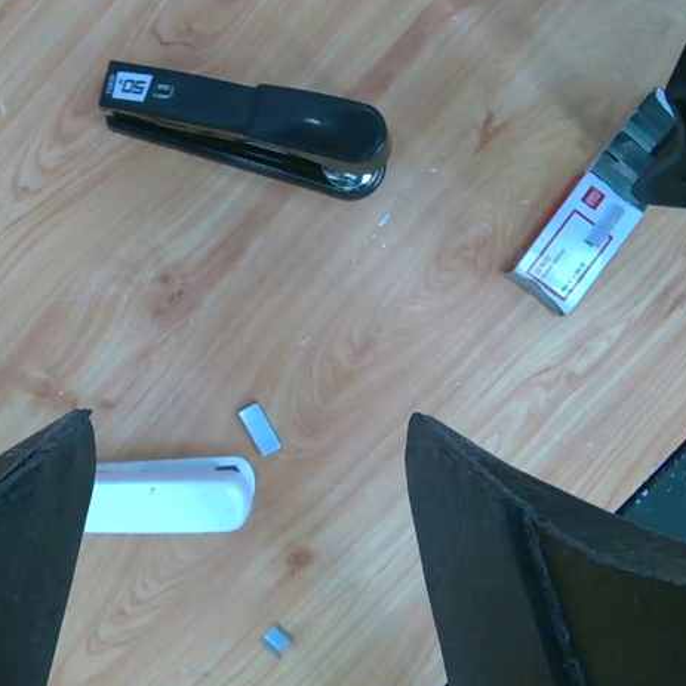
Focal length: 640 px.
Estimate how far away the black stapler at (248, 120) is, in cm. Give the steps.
Real size ~ 14.3 cm
Edge pixels: (106, 80), (385, 160)
Size in pixels = sqrt((385 - 106)**2 + (160 - 80)**2) = 290 px
Depth = focal length * real size / size in pixels = 640 * 14.3 / 290 = 31.6 cm
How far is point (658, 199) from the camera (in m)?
0.31
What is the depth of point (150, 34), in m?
0.35
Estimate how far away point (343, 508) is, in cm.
36.7
